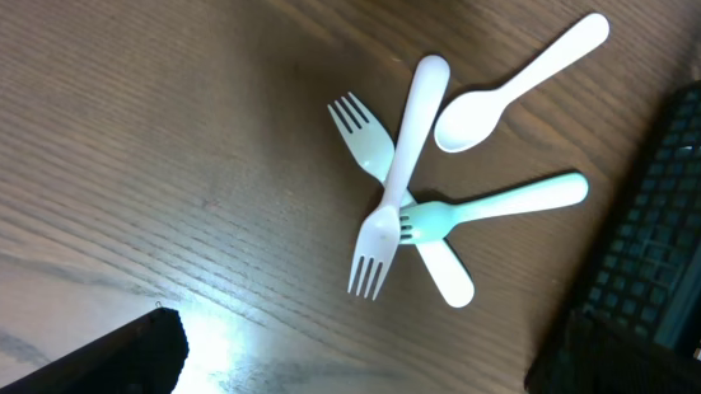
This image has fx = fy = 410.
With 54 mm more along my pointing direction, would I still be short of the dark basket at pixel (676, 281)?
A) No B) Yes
B)
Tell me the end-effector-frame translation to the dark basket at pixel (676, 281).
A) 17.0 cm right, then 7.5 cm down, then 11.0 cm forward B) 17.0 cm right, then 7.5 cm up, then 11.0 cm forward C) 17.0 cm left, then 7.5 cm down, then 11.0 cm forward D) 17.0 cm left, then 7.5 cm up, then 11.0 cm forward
A)
